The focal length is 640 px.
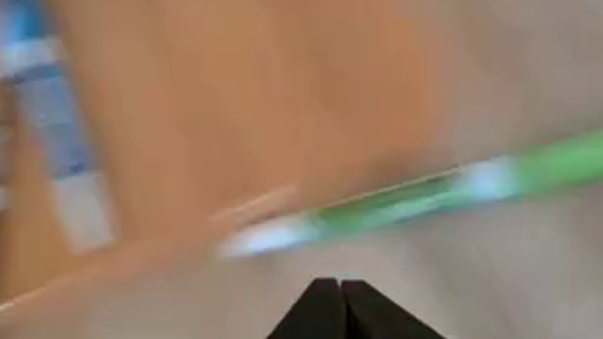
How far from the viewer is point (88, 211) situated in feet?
0.828

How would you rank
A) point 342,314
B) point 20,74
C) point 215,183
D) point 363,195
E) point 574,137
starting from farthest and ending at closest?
point 20,74
point 215,183
point 363,195
point 574,137
point 342,314

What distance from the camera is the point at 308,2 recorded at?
204 millimetres

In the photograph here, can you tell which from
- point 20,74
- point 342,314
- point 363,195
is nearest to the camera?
point 342,314

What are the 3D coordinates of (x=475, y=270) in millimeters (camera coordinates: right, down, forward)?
(47, 28, 176)

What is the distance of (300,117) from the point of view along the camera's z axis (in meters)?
0.205

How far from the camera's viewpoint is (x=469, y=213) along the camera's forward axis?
17.7 cm

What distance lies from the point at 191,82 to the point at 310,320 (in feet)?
0.507

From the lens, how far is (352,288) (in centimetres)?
10.2

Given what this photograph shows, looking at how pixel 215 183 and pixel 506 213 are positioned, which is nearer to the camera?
pixel 506 213

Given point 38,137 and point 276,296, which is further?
point 38,137

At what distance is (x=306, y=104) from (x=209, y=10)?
0.052 meters

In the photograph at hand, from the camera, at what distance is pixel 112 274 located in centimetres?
24.6

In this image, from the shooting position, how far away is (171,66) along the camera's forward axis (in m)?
0.232

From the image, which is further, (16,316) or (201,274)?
(16,316)

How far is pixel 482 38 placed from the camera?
0.176 m

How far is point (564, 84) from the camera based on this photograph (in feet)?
0.544

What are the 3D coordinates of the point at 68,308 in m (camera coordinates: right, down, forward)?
(-0.096, 0.057, 0.258)

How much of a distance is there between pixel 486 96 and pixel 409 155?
0.088 feet

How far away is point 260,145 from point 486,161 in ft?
0.242

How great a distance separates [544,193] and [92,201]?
0.551 feet

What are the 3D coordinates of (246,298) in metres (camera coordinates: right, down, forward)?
(-0.018, 0.043, 0.213)

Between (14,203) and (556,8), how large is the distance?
22.8 centimetres
